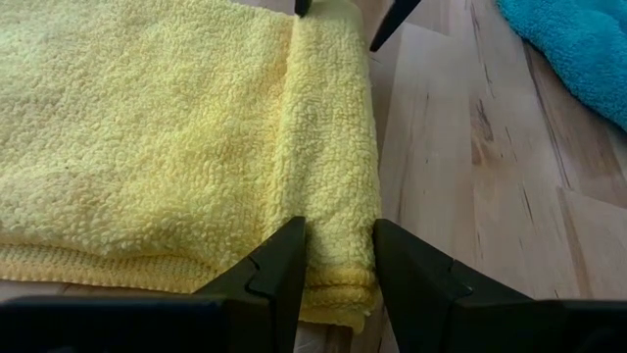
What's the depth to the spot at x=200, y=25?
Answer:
147 mm
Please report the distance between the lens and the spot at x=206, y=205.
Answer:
103 mm
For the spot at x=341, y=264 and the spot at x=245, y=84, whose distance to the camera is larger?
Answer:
the spot at x=245, y=84
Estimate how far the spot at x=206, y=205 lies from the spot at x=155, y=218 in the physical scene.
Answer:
16 mm
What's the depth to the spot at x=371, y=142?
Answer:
116 mm
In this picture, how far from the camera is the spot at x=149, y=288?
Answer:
101 mm
